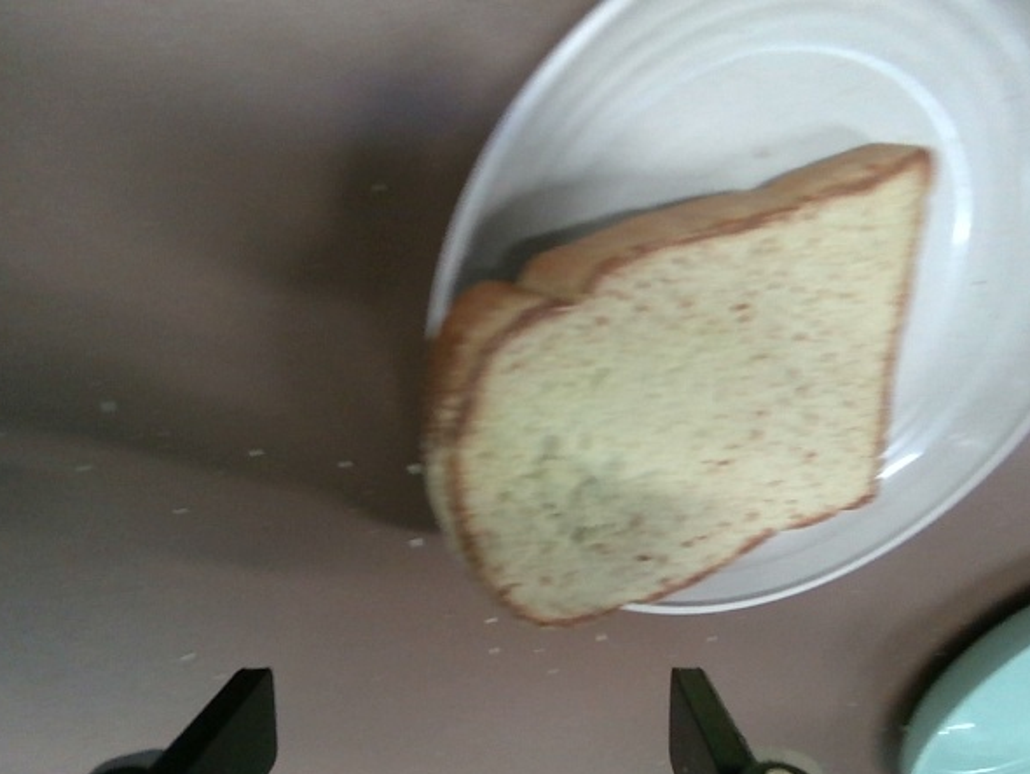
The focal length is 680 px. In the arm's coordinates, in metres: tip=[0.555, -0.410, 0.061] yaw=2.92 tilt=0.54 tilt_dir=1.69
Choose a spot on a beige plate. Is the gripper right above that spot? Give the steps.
Beige plate: pixel (652, 72)
Where the gripper would land: (441, 505)
Error right in the image ≈ 0.057 m
Error up in the image ≈ 0.124 m
Image right, in the arm's axes = (cos(yaw), sin(yaw)) = (cos(2.92), sin(2.92)) = (-0.976, 0.220)
Image up, in the arm's axes = (-sin(yaw), cos(yaw)) = (-0.220, -0.976)
Move = error right * image right + error up * image up = 0.057 * (-0.976, 0.220) + 0.124 * (-0.220, -0.976) = (-0.083, -0.108) m
Target = tip + move = (0.555, -0.410) + (-0.083, -0.108) = (0.472, -0.518) m
Distance to move = sqrt((-0.083)^2 + (-0.108)^2) = 0.136 m
Lined up (within 0.02 m)? 0.136 >= 0.02, so no
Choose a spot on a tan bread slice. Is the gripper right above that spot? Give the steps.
Tan bread slice: pixel (704, 383)
Where the gripper would land: (441, 505)
Error right in the image ≈ 0.069 m
Error up in the image ≈ 0.054 m
Image right, in the arm's axes = (cos(yaw), sin(yaw)) = (cos(2.92), sin(2.92)) = (-0.976, 0.220)
Image up, in the arm's axes = (-sin(yaw), cos(yaw)) = (-0.220, -0.976)
Move = error right * image right + error up * image up = 0.069 * (-0.976, 0.220) + 0.054 * (-0.220, -0.976) = (-0.079, -0.038) m
Target = tip + move = (0.555, -0.410) + (-0.079, -0.038) = (0.476, -0.448) m
Distance to move = sqrt((-0.079)^2 + (-0.038)^2) = 0.088 m
Lined up (within 0.02 m)? 0.088 >= 0.02, so no
